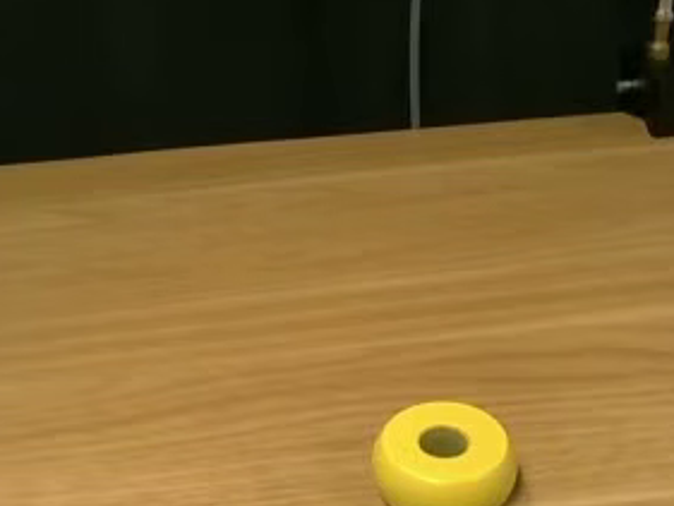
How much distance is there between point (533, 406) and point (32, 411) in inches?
7.79

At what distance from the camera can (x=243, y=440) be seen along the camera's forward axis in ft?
1.147

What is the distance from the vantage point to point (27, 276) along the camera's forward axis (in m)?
0.467

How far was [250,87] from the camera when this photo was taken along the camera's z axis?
0.704m

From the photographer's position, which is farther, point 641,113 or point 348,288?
point 641,113

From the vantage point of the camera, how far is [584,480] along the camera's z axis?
324 millimetres

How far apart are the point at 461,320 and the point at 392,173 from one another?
16.2 centimetres

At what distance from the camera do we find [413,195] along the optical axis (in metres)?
0.534

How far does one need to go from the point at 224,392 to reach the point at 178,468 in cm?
4.7

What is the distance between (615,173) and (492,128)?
0.097 m

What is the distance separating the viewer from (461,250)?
0.474m

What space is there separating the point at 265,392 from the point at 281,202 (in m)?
0.177

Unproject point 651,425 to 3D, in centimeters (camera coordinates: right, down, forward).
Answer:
(11.6, 6.4, 34.9)

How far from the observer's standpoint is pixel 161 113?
0.706 meters

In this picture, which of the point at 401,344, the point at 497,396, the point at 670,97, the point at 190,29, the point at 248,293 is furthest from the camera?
the point at 190,29

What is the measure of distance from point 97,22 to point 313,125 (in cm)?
17.5

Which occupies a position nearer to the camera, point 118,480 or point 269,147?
point 118,480

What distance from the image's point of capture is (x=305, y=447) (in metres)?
0.346

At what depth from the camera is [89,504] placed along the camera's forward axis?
321 millimetres

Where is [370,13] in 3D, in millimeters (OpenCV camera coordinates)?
(23, -172, 686)

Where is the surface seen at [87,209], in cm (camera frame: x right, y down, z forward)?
(-14.3, -2.4, 53.3)

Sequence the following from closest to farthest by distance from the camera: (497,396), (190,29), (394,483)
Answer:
(394,483), (497,396), (190,29)

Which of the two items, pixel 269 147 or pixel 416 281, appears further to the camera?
pixel 269 147
